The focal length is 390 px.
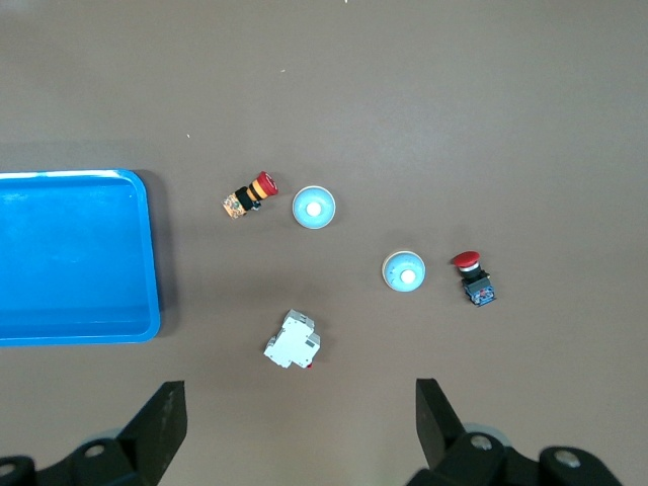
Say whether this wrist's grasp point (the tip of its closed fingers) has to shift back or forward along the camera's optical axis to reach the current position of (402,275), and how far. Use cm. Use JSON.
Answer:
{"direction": "forward", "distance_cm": 40.6}

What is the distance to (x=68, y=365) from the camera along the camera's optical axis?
0.64 metres

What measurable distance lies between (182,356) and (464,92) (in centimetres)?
59.3

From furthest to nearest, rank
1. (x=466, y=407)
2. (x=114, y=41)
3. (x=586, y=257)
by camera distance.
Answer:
1. (x=466, y=407)
2. (x=586, y=257)
3. (x=114, y=41)

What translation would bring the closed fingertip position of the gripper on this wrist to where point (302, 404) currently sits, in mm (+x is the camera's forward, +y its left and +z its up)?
(483, 29, -205)

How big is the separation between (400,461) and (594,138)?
596 millimetres

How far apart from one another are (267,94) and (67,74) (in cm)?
29.1

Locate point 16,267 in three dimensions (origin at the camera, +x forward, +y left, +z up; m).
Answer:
(0.609, 0.486, -0.037)

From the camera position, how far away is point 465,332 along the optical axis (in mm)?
621

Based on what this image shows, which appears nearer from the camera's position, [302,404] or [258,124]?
[258,124]

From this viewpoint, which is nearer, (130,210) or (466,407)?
(130,210)

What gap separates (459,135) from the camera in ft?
1.86

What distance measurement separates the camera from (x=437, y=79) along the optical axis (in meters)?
0.55

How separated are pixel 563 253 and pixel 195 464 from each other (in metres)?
0.70

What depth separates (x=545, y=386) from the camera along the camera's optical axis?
24.98 inches

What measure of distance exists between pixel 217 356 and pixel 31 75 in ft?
1.64

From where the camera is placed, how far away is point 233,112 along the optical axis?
56.7 centimetres

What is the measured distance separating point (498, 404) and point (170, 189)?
626 mm

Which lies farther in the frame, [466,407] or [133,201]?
[466,407]

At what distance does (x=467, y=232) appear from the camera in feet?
1.94

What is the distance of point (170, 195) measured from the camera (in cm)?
58.9

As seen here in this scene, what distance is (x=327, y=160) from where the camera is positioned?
577 millimetres

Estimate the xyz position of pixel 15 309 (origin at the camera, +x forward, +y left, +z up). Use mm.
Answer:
(622, 498, -104)

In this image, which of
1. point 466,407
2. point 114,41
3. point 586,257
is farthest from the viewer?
point 466,407

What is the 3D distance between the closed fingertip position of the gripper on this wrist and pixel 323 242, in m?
0.44

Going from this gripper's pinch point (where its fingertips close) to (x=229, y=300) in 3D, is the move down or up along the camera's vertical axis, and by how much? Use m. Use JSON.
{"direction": "down", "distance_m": 0.028}

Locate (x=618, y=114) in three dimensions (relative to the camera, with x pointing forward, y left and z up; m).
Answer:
(0.559, -0.420, 0.187)
